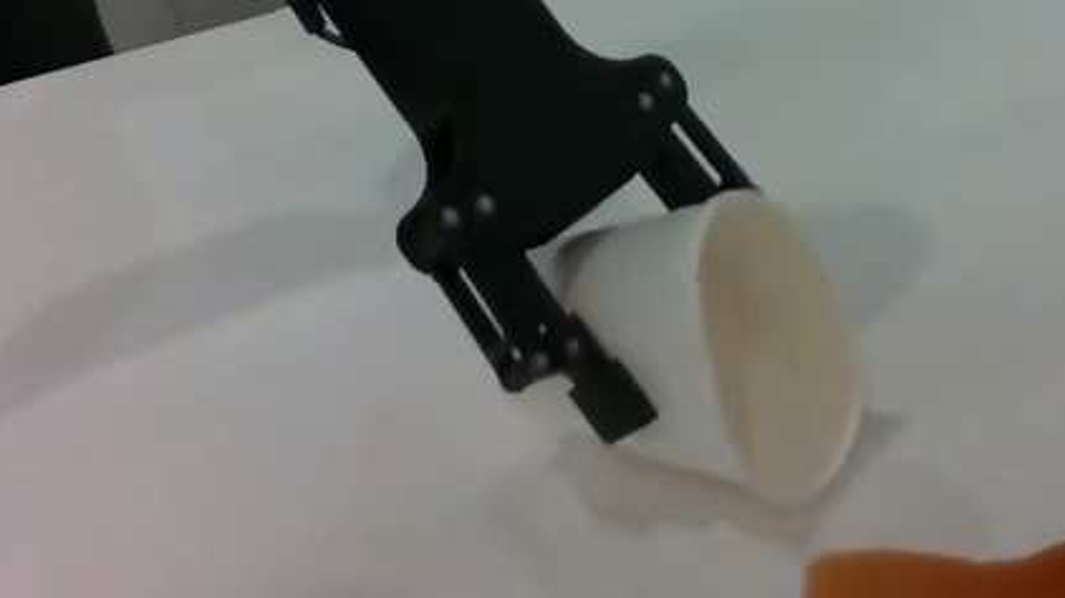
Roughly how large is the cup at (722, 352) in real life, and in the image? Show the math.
Real size: about 8.2 cm
Edge pixels: (670, 216), (780, 504)
Size in the image = sqrt((780 - 670)^2 + (504 - 216)^2) = 308 px
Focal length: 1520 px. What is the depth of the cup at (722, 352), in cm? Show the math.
Depth = focal length * real size / size in the image = 1520 * 8.2 / 308 = 40.5 cm
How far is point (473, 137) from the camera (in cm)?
37.6
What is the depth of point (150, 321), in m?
0.534
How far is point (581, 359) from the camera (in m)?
0.390
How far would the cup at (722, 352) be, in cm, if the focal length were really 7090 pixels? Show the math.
Depth = focal length * real size / size in the image = 7090 * 8.2 / 308 = 188.8 cm
